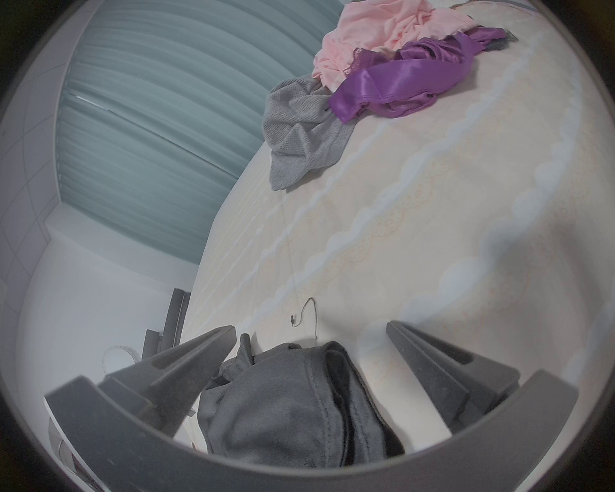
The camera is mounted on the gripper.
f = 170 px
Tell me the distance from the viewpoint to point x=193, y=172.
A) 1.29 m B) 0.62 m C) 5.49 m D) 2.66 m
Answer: A) 1.29 m
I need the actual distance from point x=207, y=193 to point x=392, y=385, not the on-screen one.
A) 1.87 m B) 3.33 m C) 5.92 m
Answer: A) 1.87 m
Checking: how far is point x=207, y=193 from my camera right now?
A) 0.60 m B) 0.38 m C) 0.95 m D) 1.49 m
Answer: D) 1.49 m
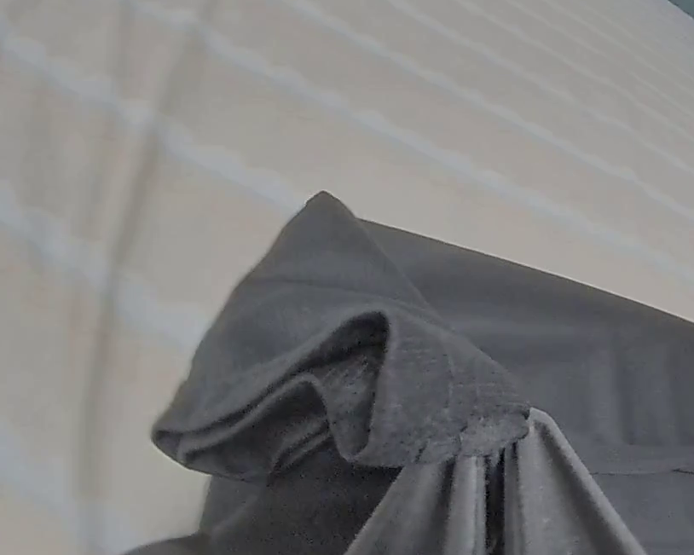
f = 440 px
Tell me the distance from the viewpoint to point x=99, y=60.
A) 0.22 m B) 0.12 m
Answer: A) 0.22 m
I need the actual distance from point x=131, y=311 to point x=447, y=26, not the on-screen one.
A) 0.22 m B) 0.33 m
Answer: B) 0.33 m
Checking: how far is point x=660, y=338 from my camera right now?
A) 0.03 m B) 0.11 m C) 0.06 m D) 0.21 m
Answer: D) 0.21 m
